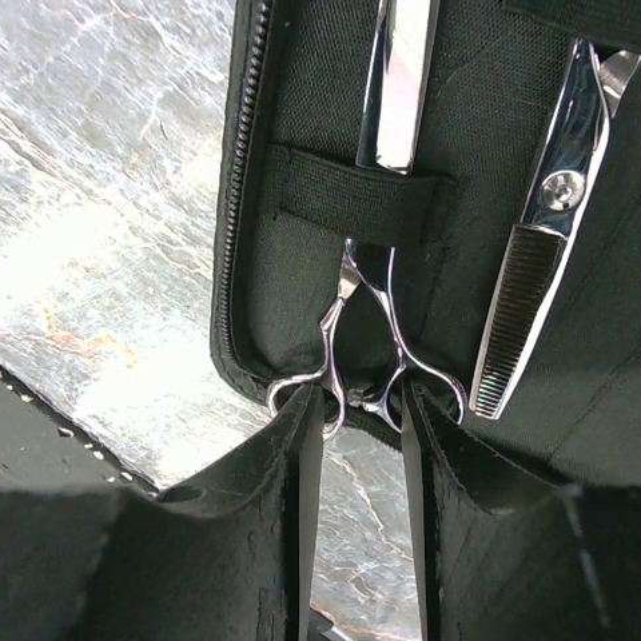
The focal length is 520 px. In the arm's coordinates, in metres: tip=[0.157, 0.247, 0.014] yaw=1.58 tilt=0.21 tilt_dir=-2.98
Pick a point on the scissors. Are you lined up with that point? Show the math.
Scissors: at (403, 40)
Going straight down, the gripper lands at: (363, 389)
Offset right in the image ≈ 0.009 m
Offset up in the image ≈ 0.090 m
Image right, in the arm's axes = (cos(yaw), sin(yaw)) = (cos(1.58), sin(1.58)) = (-0.009, 1.000)
Image up, in the arm's axes = (-sin(yaw), cos(yaw)) = (-1.000, -0.009)
Move = offset right · image right + offset up · image up = 0.009 · (-0.009, 1.000) + 0.090 · (-1.000, -0.009) = (-0.090, 0.008) m
New position = tip + move = (0.157, 0.247) + (-0.090, 0.008) = (0.067, 0.255) m
Distance to move = √((-0.090)² + 0.008²) = 0.090 m
Lined up (within 0.02 m)? 0.090 ≥ 0.02, so no
